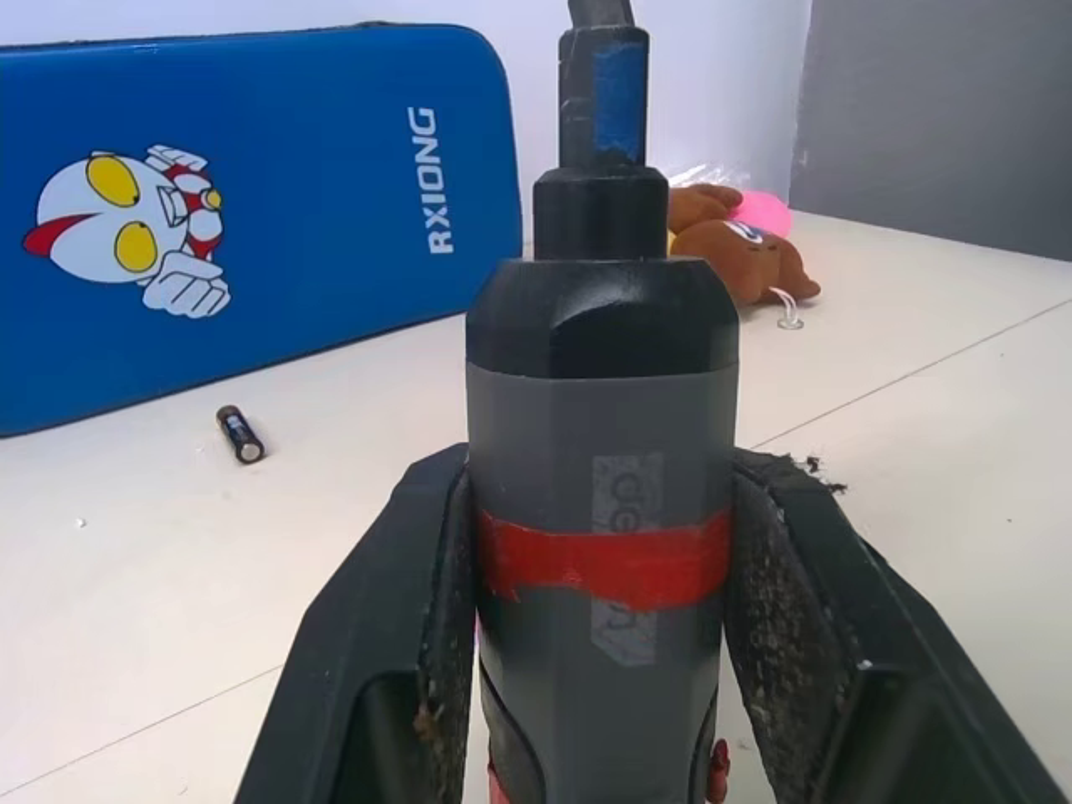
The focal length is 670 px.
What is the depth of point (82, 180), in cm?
32.4
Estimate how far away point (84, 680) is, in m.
0.209
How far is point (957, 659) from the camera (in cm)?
6.2
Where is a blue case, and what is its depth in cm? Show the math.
Position in the image: (228, 205)
Opposite edges: (241, 36), (263, 366)
Size in pixels = sqrt((263 - 241)**2 + (366 - 36)**2) = 331 px
Actual size ~ 18.3 cm
Depth = focal length * actual size / size in pixels = 670 * 18.3 / 331 = 37.0 cm
